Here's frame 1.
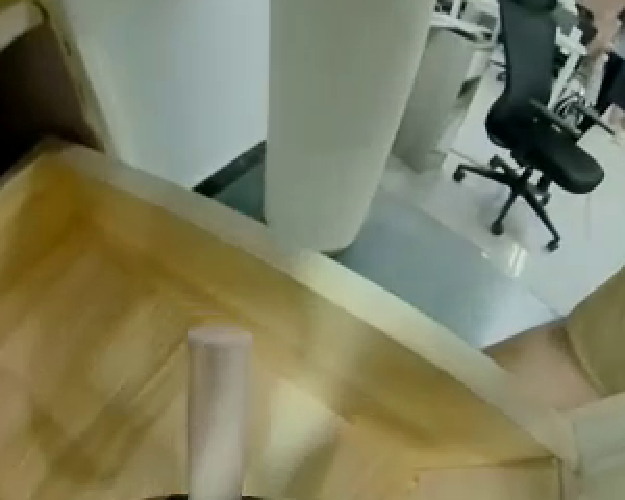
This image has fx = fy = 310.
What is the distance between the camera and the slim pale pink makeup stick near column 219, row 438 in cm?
6.9

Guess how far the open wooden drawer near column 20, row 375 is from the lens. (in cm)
13.0

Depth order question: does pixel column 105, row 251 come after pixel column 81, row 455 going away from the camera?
Yes

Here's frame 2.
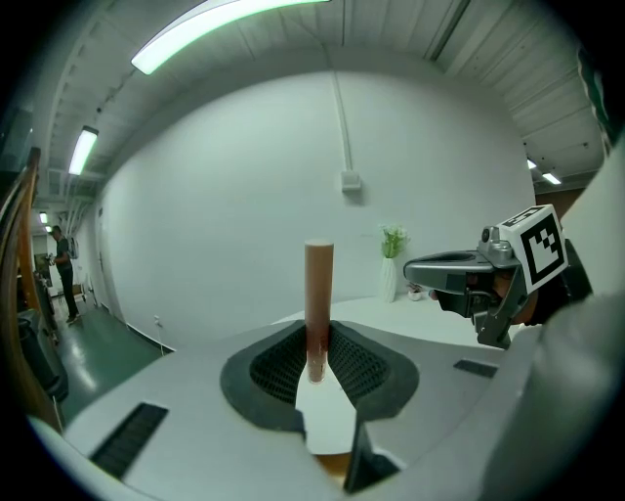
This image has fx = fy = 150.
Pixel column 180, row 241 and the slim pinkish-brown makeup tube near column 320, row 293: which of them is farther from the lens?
pixel column 180, row 241

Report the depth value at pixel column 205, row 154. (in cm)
73.6

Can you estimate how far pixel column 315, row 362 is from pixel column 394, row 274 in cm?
62.5

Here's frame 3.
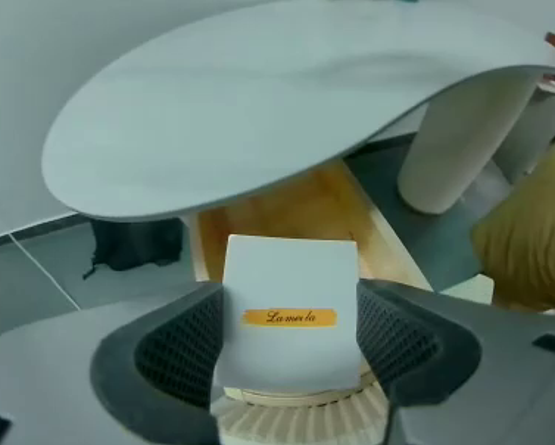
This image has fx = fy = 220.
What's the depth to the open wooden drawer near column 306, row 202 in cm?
37.5

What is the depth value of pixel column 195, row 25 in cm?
36.4

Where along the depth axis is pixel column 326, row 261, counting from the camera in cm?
10.1

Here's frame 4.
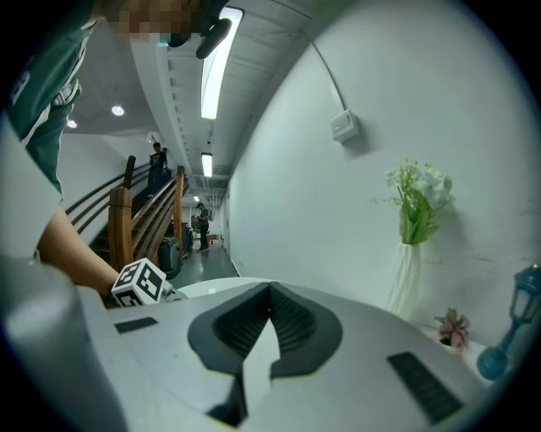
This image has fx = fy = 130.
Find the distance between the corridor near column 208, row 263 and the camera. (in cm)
288.4

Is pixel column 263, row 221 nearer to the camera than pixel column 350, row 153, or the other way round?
pixel column 350, row 153

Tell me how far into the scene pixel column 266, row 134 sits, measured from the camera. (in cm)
104.8

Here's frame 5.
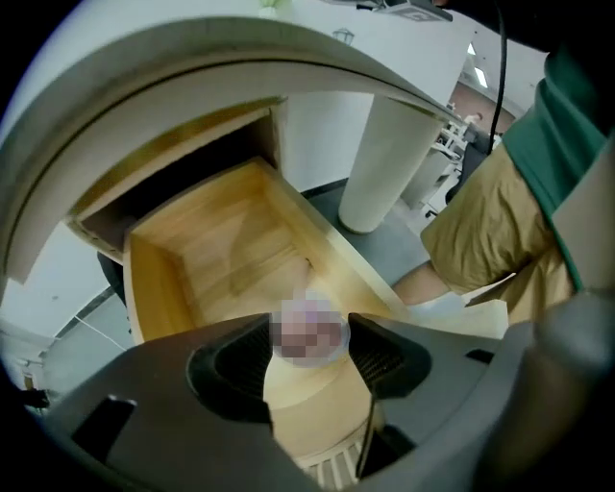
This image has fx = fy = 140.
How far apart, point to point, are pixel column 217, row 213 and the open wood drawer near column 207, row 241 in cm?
5.4

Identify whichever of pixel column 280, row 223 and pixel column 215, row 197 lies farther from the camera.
pixel column 280, row 223

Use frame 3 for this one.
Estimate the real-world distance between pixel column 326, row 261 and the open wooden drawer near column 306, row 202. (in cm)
27.9

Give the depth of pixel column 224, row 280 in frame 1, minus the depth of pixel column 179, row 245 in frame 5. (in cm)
-5.1

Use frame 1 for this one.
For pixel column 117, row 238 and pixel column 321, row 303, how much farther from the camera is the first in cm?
5.0

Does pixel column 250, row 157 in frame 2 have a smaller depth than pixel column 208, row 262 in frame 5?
No

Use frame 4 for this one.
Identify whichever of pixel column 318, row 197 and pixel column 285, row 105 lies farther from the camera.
pixel column 285, row 105

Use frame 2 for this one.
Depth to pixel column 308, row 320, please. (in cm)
9.2

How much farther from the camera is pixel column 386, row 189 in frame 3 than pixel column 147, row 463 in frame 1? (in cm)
85.7

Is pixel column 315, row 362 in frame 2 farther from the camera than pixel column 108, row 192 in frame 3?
No

